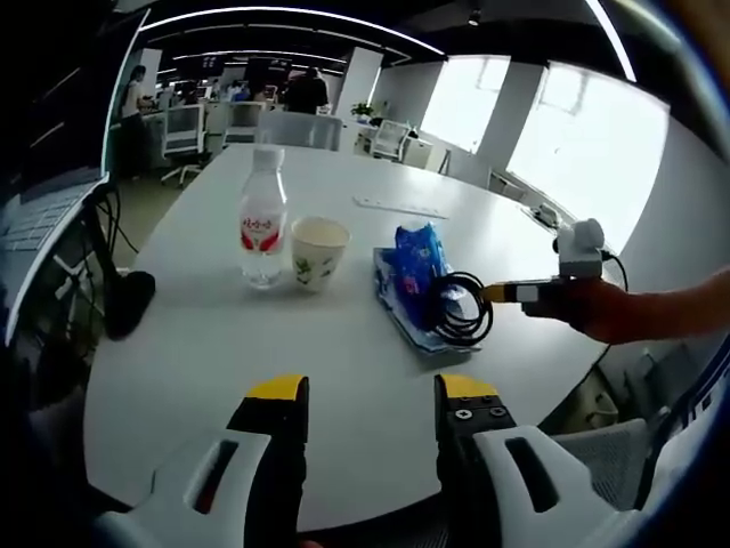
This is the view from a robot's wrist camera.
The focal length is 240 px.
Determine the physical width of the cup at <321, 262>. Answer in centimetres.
Best guess: 6.0 centimetres.
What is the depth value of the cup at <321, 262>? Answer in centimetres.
Close to 27.6 centimetres.
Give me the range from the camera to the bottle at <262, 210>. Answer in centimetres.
It's about 22.2 centimetres away.
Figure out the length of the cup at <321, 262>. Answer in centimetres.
I'd say 9.5 centimetres.
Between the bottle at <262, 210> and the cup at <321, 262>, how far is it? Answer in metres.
I get 0.090 metres.
